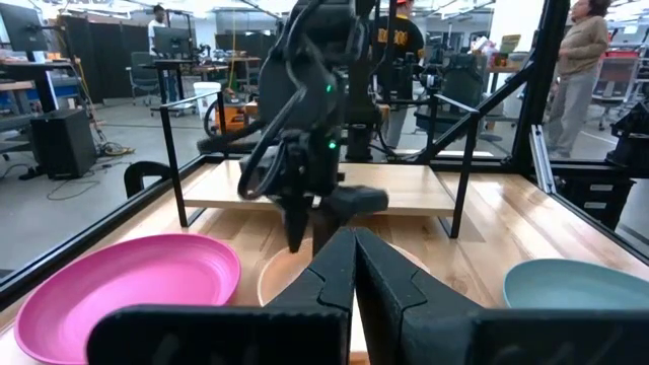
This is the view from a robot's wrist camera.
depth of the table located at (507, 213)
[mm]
556 mm
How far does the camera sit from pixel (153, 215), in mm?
533 mm
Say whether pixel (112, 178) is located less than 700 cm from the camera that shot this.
yep
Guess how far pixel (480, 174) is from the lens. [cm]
73.8 cm
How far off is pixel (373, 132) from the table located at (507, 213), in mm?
324 mm
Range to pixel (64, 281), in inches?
13.6 in
